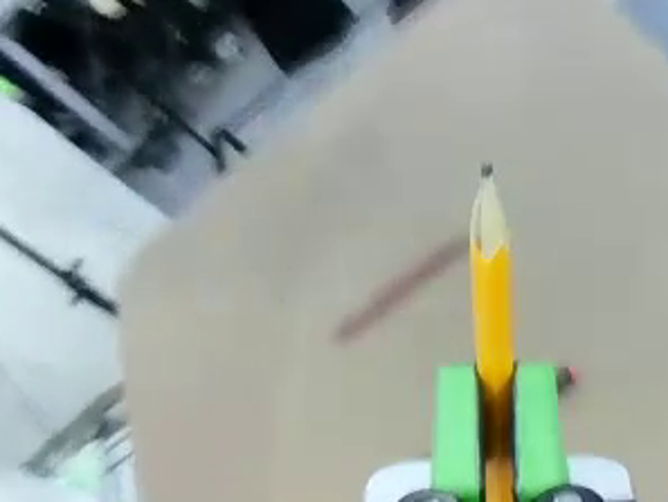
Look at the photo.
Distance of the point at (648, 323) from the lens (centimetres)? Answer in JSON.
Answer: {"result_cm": 50.0}
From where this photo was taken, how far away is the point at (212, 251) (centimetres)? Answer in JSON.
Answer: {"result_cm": 84.5}
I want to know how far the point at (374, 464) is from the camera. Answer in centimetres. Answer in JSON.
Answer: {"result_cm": 58.5}
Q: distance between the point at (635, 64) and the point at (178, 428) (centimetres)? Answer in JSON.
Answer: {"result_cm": 51.3}
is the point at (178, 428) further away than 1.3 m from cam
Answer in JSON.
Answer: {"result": false}
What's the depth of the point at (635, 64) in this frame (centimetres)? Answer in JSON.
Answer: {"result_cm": 60.8}
